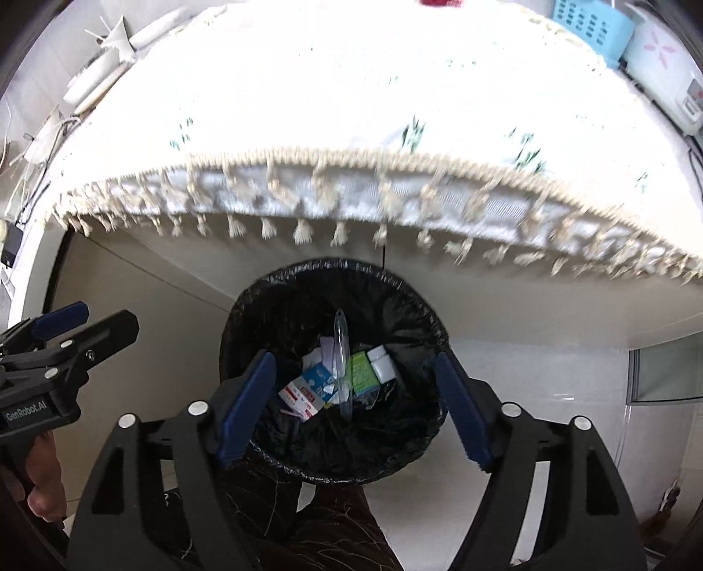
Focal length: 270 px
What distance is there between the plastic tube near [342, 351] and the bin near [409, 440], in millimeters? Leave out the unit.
237

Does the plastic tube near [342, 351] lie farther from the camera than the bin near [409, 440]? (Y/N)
Y

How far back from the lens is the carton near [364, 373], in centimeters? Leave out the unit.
48.7

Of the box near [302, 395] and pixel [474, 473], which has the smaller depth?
box near [302, 395]

